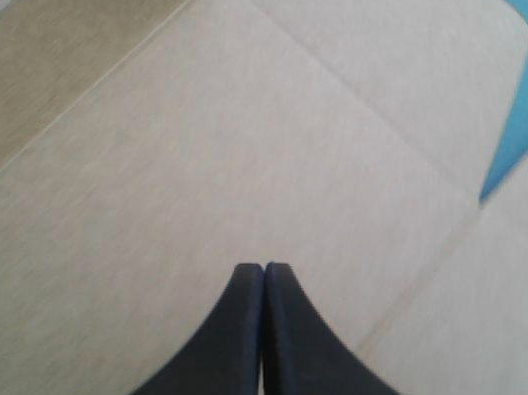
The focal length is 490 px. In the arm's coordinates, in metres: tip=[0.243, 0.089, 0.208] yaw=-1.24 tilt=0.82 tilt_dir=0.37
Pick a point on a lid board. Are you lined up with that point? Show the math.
Lid board: pixel (190, 153)
Where the gripper would land if lowered vertically: (268, 352)
Offset right in the picture ≈ -0.045 m
Offset up in the picture ≈ 0.105 m
Picture right, in the arm's axes = (cos(yaw), sin(yaw)) = (cos(-1.24), sin(-1.24)) = (0.325, -0.946)
Picture up, in the arm's axes = (-sin(yaw), cos(yaw)) = (0.946, 0.325)
Move = offset right × picture right + offset up × picture up = -0.045 × (0.325, -0.946) + 0.105 × (0.946, 0.325) = (0.085, 0.077) m
Target = tip + move = (0.243, 0.089) + (0.085, 0.077) = (0.328, 0.166) m
Distance to move = √(0.085² + 0.077²) = 0.115 m
Lined up (within 0.02 m)? 0.115 ≥ 0.02, so no
